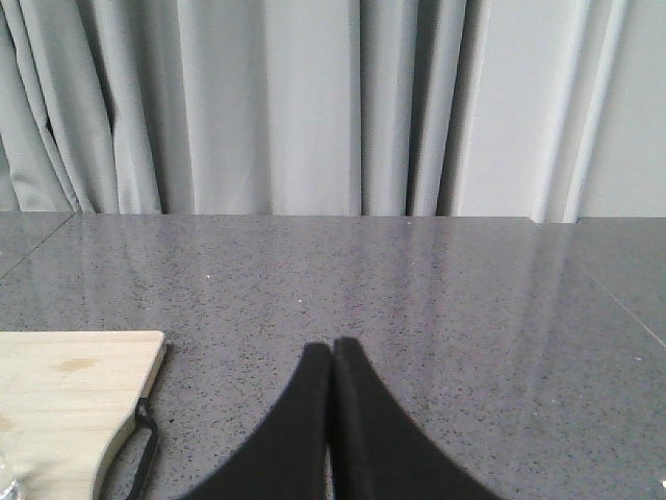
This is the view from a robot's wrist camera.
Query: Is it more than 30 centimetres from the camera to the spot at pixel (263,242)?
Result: yep
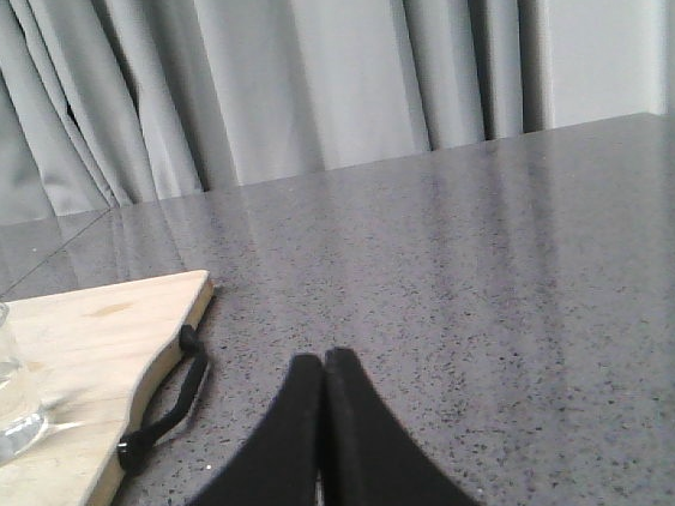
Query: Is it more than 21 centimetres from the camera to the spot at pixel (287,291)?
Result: yep
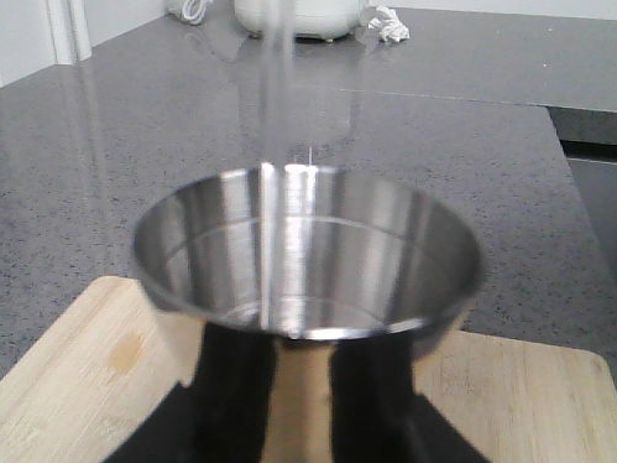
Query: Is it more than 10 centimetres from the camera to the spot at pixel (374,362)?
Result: nope
